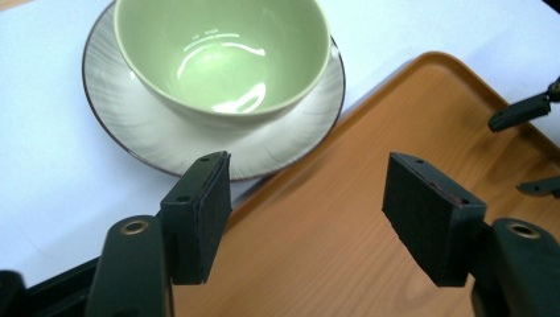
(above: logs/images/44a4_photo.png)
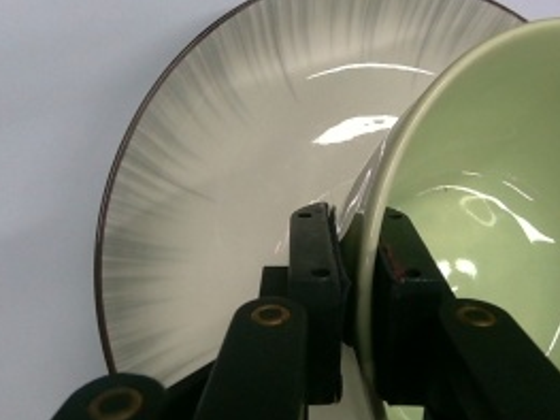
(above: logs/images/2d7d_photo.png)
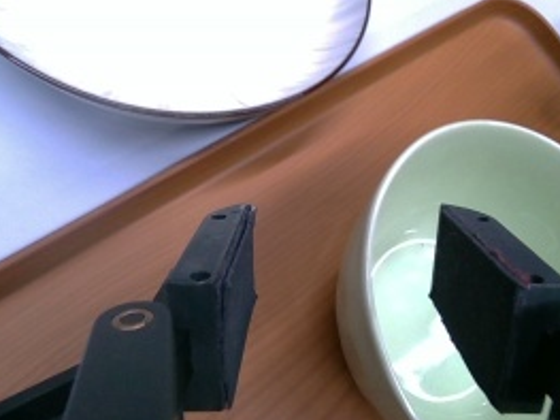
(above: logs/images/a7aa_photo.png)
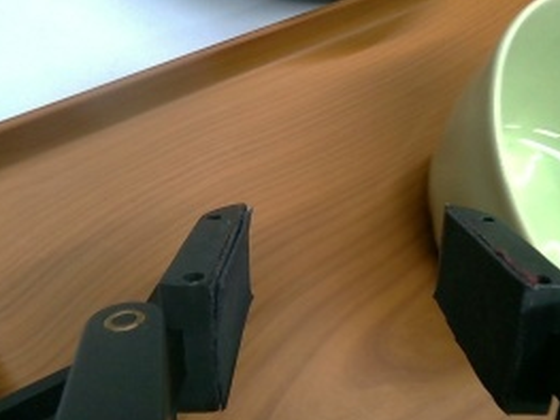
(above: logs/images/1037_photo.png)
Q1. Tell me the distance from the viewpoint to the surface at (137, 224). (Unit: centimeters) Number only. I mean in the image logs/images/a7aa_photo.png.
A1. 20.6

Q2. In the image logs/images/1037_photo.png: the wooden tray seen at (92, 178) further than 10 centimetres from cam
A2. yes

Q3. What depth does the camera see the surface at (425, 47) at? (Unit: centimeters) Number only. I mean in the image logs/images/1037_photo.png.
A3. 26.0

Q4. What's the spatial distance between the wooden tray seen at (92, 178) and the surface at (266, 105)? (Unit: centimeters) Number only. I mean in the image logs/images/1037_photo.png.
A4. 8.4

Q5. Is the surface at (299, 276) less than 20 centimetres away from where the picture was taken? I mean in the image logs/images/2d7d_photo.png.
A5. yes

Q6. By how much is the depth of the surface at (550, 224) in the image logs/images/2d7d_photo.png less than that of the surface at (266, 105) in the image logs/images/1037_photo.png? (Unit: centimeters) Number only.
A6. 3.4

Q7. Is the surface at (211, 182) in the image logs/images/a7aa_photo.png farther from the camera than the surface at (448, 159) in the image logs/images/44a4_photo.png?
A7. no

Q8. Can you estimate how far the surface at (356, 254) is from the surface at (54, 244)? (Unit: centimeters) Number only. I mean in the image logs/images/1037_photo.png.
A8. 12.4

